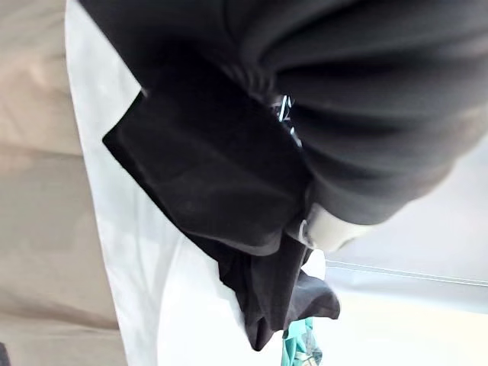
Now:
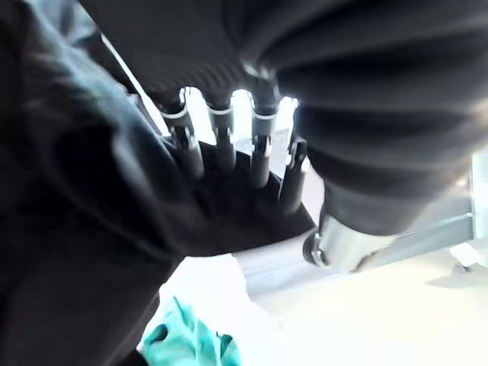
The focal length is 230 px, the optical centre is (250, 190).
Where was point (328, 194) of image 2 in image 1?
on the gripper
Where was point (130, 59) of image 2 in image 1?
on the gripper
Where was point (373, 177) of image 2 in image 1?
on the gripper
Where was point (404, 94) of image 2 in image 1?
on the gripper
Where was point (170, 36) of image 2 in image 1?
on the gripper
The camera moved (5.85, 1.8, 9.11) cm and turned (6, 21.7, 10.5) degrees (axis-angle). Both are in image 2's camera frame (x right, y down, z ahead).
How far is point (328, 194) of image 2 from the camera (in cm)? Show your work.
In image 1: it moves with the camera, so can't triangulate
Depth ≈ 8.2 cm
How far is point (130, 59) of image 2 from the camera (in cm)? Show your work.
In image 1: it moves with the camera, so can't triangulate
Depth ≈ 6.9 cm
